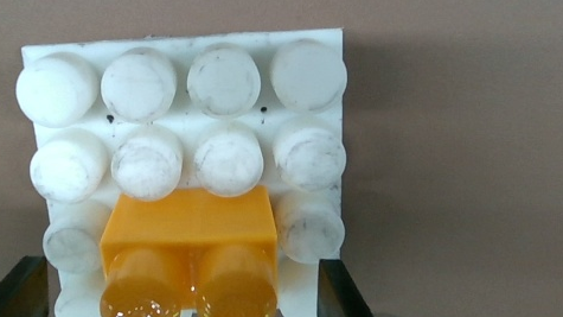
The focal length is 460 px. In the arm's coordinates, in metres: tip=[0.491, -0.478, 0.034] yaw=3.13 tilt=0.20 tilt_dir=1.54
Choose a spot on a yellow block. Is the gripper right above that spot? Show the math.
Yellow block: pixel (189, 261)
Where the gripper would land: (184, 269)
Offset right in the picture ≈ 0.002 m
Offset up in the picture ≈ 0.004 m
Picture right, in the arm's axes = (cos(yaw), sin(yaw)) = (cos(3.13), sin(3.13)) = (-1.000, 0.012)
Picture up, in the arm's axes = (-sin(yaw), cos(yaw)) = (-0.012, -1.000)
Move = offset right · picture right + offset up · picture up = 0.002 · (-1.000, 0.012) + 0.004 · (-0.012, -1.000) = (-0.002, -0.004) m
Goal = tip + move = (0.491, -0.478) + (-0.002, -0.004) = (0.489, -0.482) m
Distance to move = √((-0.002)² + (-0.004)²) = 0.004 m
Lined up (within 0.02 m)? 0.004 < 0.02, so yes
